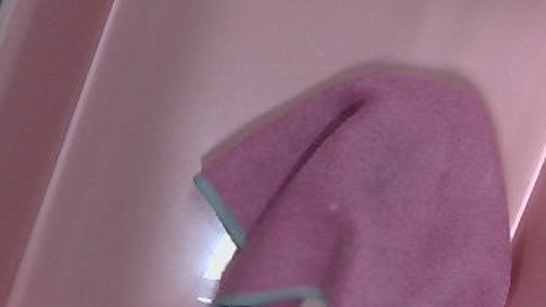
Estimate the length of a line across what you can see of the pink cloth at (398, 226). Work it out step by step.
Real size: about 15.2 cm
Opposite edges: (206, 162), (510, 264)
Apparent size = sqrt((510 - 206)^2 + (264 - 162)^2) = 321 px
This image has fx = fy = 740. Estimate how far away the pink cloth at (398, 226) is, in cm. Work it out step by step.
Distance = focal length * real size / apparent size = 740 * 15.2 / 321 = 35.0 cm
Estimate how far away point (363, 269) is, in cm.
33.1
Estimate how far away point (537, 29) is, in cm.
36.3
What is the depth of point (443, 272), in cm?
34.2
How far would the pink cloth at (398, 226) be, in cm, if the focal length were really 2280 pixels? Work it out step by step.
Distance = focal length * real size / apparent size = 2280 * 15.2 / 321 = 108.0 cm
